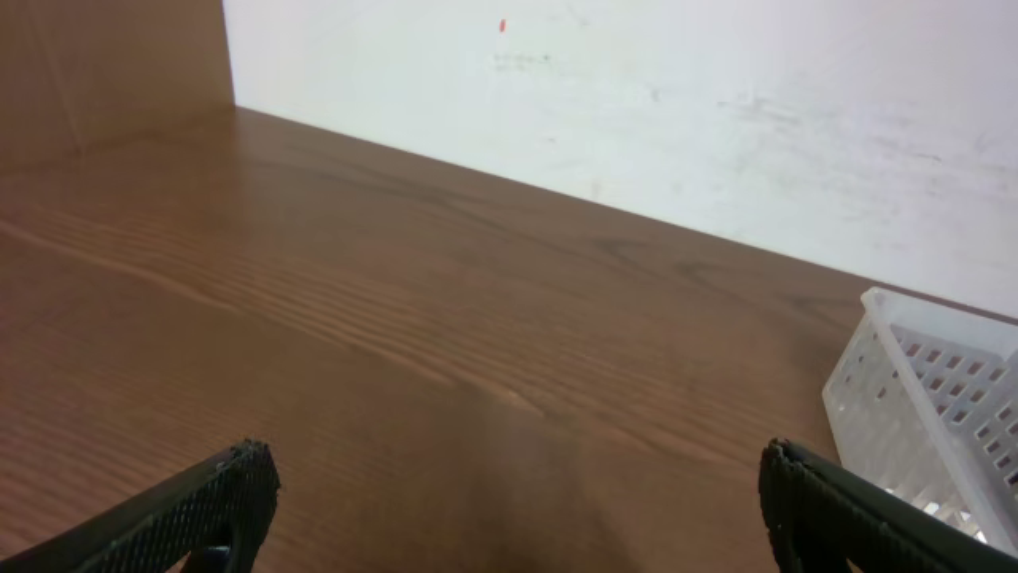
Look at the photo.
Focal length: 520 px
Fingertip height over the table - 17 centimeters
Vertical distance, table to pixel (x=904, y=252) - 4 centimeters
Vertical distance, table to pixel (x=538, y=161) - 3 centimeters
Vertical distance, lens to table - 25 centimeters
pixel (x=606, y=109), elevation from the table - 11 centimeters
